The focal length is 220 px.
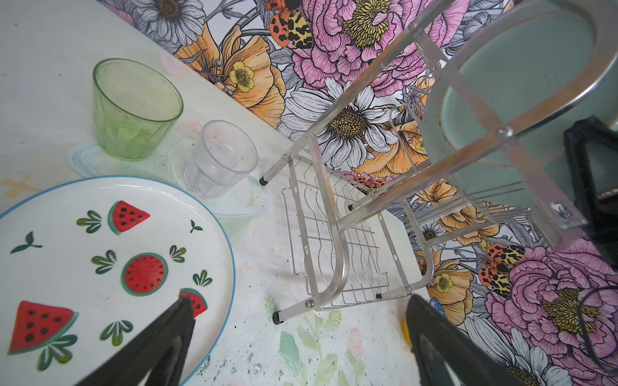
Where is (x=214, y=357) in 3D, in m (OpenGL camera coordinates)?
(-0.099, -0.184, -0.248)

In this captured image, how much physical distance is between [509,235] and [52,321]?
1016 millimetres

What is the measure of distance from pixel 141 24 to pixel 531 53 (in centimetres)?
60.2

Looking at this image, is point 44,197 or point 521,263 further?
point 521,263

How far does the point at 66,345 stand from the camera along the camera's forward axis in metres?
0.168

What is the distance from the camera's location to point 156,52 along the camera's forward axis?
0.411 meters

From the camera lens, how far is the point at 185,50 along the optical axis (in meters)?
0.463

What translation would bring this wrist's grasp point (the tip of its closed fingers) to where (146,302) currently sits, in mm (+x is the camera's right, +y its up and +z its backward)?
(-152, -57, -120)

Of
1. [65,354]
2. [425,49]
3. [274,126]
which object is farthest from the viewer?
[274,126]

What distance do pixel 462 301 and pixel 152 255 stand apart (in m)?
0.900

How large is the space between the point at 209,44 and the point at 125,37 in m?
0.142

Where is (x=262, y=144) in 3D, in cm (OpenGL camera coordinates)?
(-8.9, 9.0, -50.4)

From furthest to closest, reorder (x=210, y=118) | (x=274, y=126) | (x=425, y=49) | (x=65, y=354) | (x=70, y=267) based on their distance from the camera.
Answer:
(x=274, y=126)
(x=210, y=118)
(x=425, y=49)
(x=70, y=267)
(x=65, y=354)

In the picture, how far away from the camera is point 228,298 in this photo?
0.848 ft

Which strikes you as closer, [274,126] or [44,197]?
[44,197]

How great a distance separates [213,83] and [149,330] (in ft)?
1.774

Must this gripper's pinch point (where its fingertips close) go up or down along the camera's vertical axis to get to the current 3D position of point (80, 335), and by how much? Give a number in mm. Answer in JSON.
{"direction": "down", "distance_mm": 63}

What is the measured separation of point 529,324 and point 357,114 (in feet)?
2.358

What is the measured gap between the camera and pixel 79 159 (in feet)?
0.818

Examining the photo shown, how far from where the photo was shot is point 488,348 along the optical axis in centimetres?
63.6

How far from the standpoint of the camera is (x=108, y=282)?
202 millimetres

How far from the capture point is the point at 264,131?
0.534m

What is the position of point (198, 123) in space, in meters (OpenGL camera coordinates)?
(-0.189, 0.108, -0.400)

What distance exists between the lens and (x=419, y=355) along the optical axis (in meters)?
0.088

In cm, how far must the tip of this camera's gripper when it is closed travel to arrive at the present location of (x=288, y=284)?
29.0

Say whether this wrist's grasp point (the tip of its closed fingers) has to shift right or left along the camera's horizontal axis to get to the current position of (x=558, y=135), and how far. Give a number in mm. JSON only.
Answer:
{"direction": "right", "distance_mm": 216}

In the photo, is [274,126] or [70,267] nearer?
[70,267]
